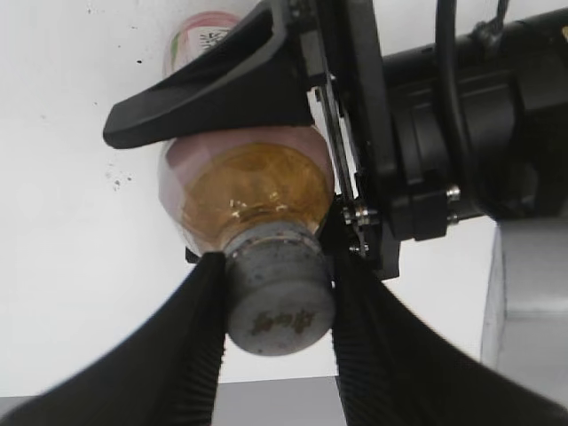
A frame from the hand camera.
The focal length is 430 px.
> Tell me how far into the scene the grey cap seen at (276,296) sits, measured from the camera. Roughly is fine. Use a full sentence.
The grey cap seen at (276,296) lies at roughly 11 centimetres from the camera.
> Need depth of point (127,280) from the camera. Roughly is fine. Use a full sentence.
Point (127,280) lies at roughly 39 centimetres from the camera.
> I want to know how far point (529,112) is from the camera. Roughly is fine. Use a full sentence.
Along the camera's viewing axis, point (529,112) is 13 centimetres out.
> What is the depth value of point (279,315)? Roughly is fine. Use a full sentence.
Relative to the camera, point (279,315) sits at a depth of 11 centimetres.
